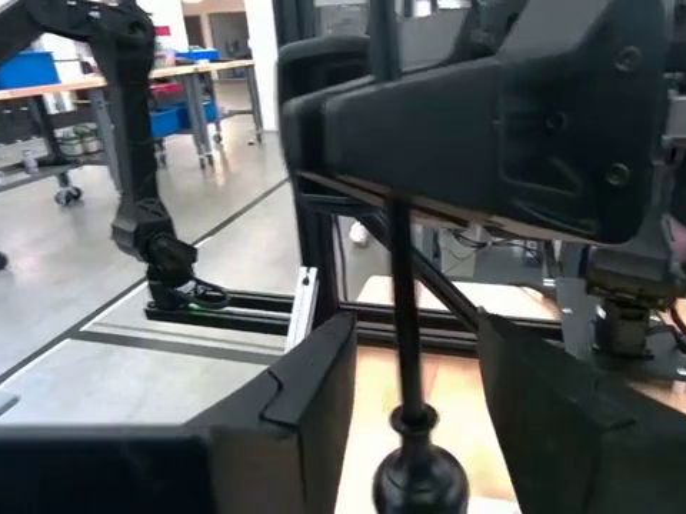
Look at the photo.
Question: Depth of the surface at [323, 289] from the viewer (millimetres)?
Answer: 579mm

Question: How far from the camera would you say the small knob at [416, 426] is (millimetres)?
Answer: 110mm

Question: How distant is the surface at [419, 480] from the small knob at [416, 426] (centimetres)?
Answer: 1.3cm

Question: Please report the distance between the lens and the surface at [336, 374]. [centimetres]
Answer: 7.9cm

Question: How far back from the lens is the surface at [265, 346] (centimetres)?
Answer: 201.9cm

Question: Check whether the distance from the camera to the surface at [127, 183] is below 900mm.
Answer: Yes

